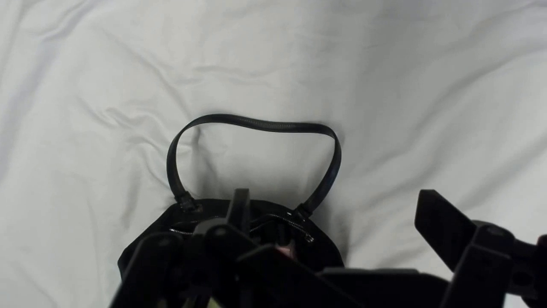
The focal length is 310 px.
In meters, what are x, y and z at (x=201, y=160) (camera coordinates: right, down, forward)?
(-0.110, 0.007, 0.471)

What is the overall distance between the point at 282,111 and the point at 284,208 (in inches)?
5.50

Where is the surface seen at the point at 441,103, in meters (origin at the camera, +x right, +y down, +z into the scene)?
(0.217, -0.068, 0.411)

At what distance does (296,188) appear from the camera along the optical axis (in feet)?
1.53

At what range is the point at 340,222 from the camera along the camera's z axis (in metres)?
0.47

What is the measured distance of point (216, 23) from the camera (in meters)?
0.43

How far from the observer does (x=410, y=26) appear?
0.40 meters

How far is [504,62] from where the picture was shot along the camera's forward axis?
38.9 cm

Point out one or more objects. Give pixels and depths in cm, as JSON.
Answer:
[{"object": "looped bag handle", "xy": [267, 125], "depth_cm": 44.7}]

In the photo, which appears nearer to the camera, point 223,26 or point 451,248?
point 451,248

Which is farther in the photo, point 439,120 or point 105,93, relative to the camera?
point 105,93

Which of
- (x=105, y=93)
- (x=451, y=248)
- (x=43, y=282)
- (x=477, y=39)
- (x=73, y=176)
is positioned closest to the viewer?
(x=451, y=248)

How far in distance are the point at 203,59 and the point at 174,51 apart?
4.2 centimetres

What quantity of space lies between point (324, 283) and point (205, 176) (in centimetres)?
41.6

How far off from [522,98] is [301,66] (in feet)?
0.92

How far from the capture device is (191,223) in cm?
41.1

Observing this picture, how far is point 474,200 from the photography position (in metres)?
0.43

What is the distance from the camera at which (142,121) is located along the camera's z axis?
469 mm
